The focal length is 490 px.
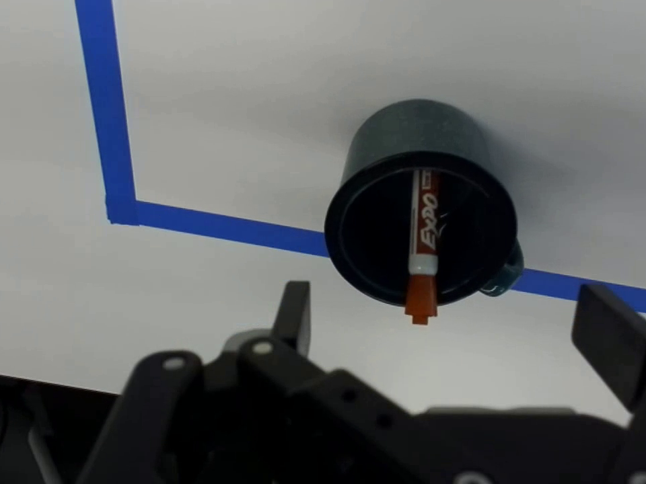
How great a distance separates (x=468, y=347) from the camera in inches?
16.85

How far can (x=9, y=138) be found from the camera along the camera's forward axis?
1.250 feet

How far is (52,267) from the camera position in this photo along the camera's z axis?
1.494ft

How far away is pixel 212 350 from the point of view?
0.485m

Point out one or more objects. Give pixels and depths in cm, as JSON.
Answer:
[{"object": "marker", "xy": [424, 222], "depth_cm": 28.1}]

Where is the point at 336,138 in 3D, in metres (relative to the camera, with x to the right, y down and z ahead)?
(0.009, -0.071, 0.339)

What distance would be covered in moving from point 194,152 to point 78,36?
0.329ft

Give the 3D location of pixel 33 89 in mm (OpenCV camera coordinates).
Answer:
(-200, -106, 354)

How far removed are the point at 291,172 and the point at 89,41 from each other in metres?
0.154

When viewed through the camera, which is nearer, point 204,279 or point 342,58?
point 342,58

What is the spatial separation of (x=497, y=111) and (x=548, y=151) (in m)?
0.046

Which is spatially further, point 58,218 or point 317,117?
point 58,218

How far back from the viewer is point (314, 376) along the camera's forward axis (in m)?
0.100

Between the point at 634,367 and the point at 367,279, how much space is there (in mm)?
167

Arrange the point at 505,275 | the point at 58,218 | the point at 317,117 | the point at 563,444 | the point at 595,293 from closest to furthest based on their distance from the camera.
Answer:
the point at 563,444 < the point at 595,293 < the point at 505,275 < the point at 317,117 < the point at 58,218

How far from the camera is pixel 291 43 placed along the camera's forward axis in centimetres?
30.7

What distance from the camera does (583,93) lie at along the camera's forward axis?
0.972 ft

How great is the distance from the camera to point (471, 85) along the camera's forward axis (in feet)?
0.997
